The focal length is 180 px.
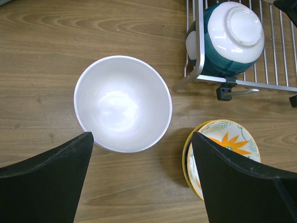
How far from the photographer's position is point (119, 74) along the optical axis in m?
0.241

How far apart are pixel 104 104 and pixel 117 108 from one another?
0.020 metres

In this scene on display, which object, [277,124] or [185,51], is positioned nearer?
[185,51]

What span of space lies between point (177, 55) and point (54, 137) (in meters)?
0.248

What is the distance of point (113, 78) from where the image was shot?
24.3cm

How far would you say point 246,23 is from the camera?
242mm

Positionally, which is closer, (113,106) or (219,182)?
(219,182)

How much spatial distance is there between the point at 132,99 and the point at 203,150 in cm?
16.7

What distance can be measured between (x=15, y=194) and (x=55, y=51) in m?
0.273

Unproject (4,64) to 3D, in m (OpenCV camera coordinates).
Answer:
(-0.213, -0.073, 0.265)

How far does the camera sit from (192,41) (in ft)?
0.865

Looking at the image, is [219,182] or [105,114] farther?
[105,114]

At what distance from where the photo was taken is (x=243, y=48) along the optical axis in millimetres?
240

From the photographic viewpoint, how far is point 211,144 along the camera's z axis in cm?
11.1

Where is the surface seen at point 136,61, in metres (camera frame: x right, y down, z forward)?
(-0.017, -0.065, 0.226)

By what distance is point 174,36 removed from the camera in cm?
33.8

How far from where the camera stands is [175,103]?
12.54 inches
